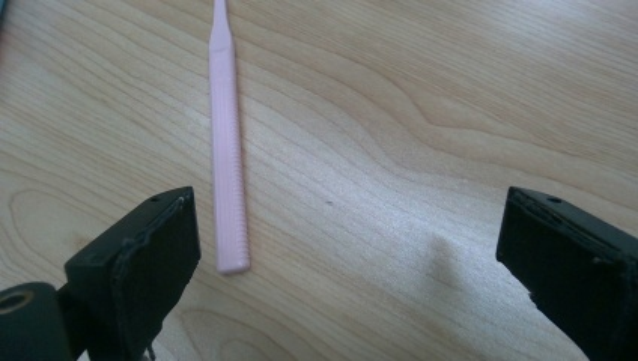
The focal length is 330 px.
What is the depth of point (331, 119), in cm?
14.7
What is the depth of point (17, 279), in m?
0.134
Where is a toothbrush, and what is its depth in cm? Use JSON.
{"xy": [227, 158], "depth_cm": 14.1}
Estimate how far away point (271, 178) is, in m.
0.141
